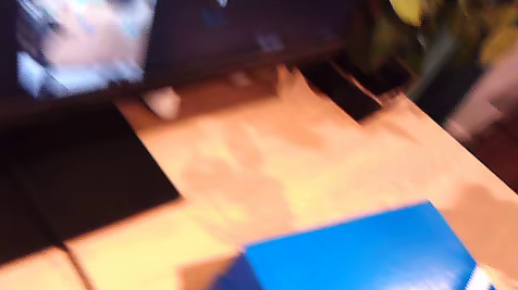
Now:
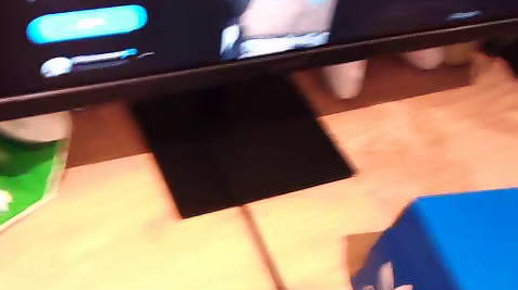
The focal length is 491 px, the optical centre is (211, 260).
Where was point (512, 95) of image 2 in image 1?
[311, 108]
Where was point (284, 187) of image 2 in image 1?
[111, 221]
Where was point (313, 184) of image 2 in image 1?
[142, 214]
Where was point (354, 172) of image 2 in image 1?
[181, 197]
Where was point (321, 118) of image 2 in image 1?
[141, 139]
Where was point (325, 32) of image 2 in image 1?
[140, 69]
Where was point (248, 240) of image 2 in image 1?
[78, 287]
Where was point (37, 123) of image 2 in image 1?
out of view
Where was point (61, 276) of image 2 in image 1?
out of view
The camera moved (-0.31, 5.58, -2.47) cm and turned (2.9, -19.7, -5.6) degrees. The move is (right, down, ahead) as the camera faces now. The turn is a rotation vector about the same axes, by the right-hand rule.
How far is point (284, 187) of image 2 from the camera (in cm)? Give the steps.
Same point in image 1: (111, 221)
Lens distortion: small
Without the rotation = (111, 221) rotated by (-2.9, 19.7, 5.6) degrees = (284, 245)
Disparity in y = 245 − 187 = 58 px
Pixels from centre = 245 − 260 = -15 px
Depth = (focal length × move down − pixels from centre × move ahead) / disparity = (491 × 5.58 − (-15) × (-2.47)) / 58 = (2739.78 − 37.05) / 58 = 2702.73 / 58 = 46.6 cm
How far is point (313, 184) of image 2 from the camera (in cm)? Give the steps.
Same point in image 1: (142, 214)
Lens distortion: small
Without the rotation = (142, 214) rotated by (-2.9, 19.7, 5.6) degrees = (316, 241)
Disparity in y = 241 − 184 = 57 px
Pixels from centre = 241 − 260 = -19 px
Depth = (focal length × move down − pixels from centre × move ahead) / disparity = (491 × 5.58 − (-19) × (-2.47)) / 57 = (2739.78 − 46.93) / 57 = 2692.85 / 57 = 47.2 cm
